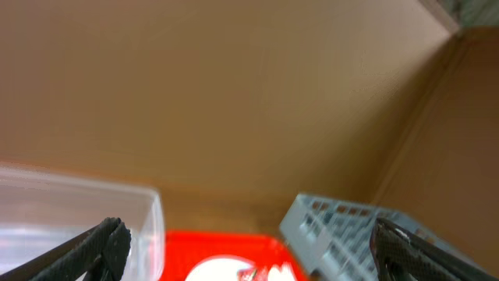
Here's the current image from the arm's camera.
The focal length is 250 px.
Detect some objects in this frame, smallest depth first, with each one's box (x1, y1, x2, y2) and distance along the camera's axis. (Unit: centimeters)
- clear plastic container: [0, 167, 165, 281], 37.8 cm
- red tray: [160, 231, 307, 281], 46.7 cm
- gray plastic basket: [280, 194, 478, 281], 53.1 cm

